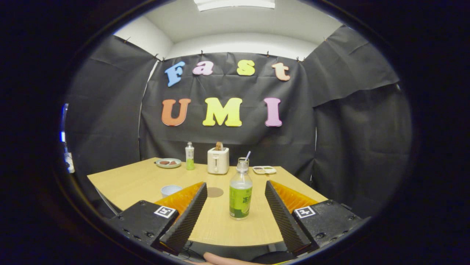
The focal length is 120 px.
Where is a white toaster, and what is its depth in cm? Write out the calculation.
Location: (218, 160)
Edge pixels: (207, 161), (228, 161)
Apparent span = 228 − 207 = 21 px
Actual span ≈ 13.3 cm
Distance = focal length × actual span / apparent span = 120 × 13.3 / 21 = 76.0 cm
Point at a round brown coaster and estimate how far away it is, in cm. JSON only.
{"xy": [215, 191], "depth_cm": 45.1}
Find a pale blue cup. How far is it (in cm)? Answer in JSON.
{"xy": [170, 190], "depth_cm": 28.5}
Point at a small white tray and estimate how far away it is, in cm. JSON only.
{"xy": [264, 169], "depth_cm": 77.5}
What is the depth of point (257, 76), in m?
1.055
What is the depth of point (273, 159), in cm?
99.2
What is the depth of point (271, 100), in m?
1.024
